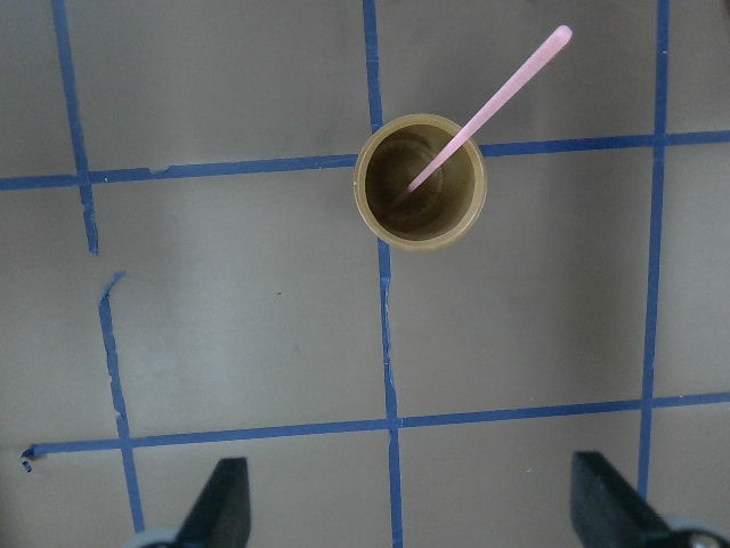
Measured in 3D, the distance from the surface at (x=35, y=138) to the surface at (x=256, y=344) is 25 centimeters.
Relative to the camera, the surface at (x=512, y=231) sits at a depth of 46 centimeters.
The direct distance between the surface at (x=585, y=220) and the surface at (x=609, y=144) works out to 7 centimeters.
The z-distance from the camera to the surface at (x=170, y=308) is 46 centimeters.
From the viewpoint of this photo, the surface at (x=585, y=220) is 46 centimeters away.
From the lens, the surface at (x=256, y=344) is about 47 centimeters away.
